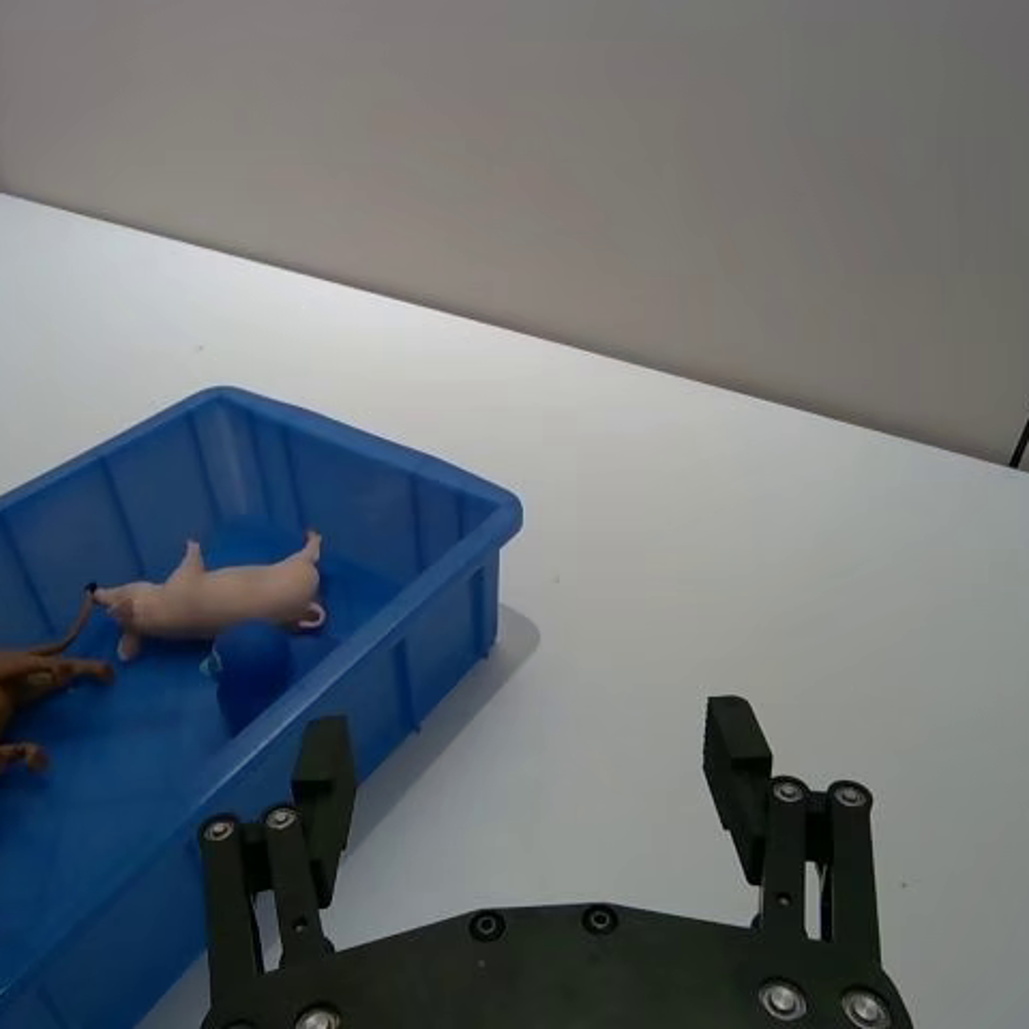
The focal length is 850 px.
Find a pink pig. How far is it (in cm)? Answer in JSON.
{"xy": [196, 601], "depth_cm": 34.7}
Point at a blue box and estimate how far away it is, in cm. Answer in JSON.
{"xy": [76, 912], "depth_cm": 20.0}
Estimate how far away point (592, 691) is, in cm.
34.7
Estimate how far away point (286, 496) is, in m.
0.405
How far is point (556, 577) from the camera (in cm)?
40.2
